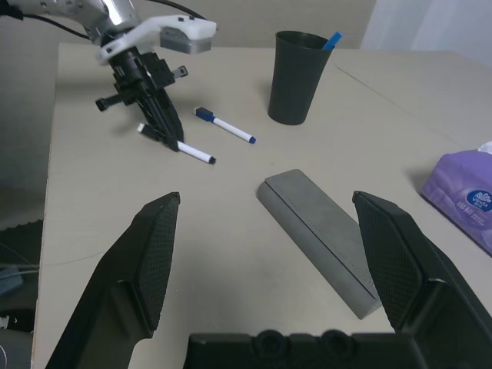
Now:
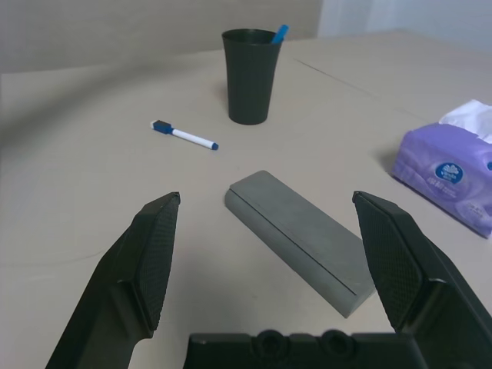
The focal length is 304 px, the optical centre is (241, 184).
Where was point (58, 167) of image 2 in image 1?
[106, 137]
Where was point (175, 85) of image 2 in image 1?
[220, 77]
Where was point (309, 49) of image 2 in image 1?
[353, 59]
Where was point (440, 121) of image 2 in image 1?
[480, 149]
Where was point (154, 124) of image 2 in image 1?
[197, 110]
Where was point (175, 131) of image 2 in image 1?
[216, 120]
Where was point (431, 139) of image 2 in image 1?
[468, 165]
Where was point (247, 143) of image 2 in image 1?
[283, 142]
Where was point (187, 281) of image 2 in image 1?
[215, 260]
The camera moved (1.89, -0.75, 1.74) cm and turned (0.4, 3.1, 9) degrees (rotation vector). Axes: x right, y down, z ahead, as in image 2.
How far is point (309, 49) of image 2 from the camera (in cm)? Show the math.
Same point in image 1: (353, 59)
Lens distortion: small
With the camera's turn undone = (353, 59) rotated by (-0.4, -3.1, -9) degrees = (314, 49)
Disparity in x = 314 - 309 = 5 px, too small to triangulate
Depth ~ 82.7 cm
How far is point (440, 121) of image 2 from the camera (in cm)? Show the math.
Same point in image 1: (480, 149)
Lens distortion: small
With the camera's turn undone = (480, 149) rotated by (-0.4, -3.1, -9) degrees = (446, 118)
Disparity in x = 446 - 440 = 6 px, too small to triangulate
Depth ~ 35.2 cm
